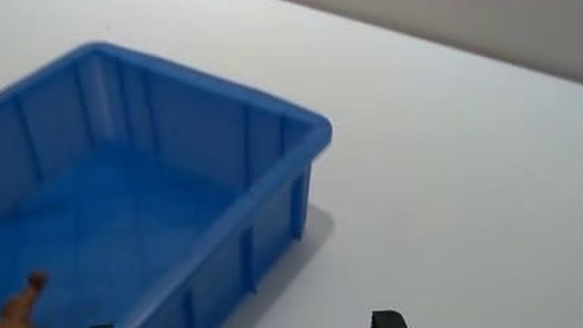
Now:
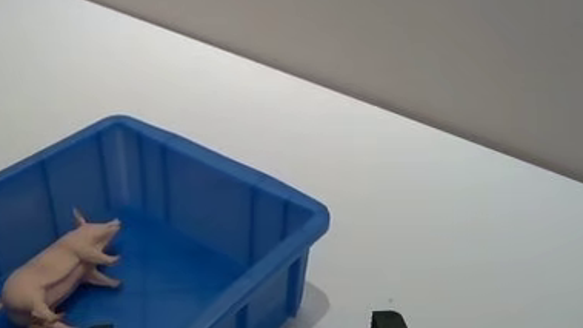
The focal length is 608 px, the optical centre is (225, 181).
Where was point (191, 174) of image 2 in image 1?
[178, 98]
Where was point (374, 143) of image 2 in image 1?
[367, 60]
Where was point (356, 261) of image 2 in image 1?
[358, 179]
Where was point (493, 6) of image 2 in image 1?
out of view
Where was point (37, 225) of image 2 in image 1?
[17, 164]
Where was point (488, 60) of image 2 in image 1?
out of view
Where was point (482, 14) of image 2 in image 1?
out of view
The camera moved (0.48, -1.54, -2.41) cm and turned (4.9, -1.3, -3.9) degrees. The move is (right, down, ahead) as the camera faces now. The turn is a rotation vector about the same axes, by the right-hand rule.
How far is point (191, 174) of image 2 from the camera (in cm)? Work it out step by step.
Same point in image 1: (178, 98)
Lens distortion: small
Corrected for the turn = (178, 98) rotated by (-4.9, 1.3, 3.9) degrees = (196, 148)
Shift in y = 148 - 174 = -26 px
Pixels from centre = 148 - 181 = -33 px
Depth = (focal length * move down - pixels from centre * move ahead) / shift = (608 * (-1.54) - (-33) * (-2.41)) / (-26) = (-936.32 - 79.53) / (-26) = -1015.85 / (-26) = 39.1 cm
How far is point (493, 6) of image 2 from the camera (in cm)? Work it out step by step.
Same point in image 1: out of view, so can't triangulate
Depth: about 48.0 cm
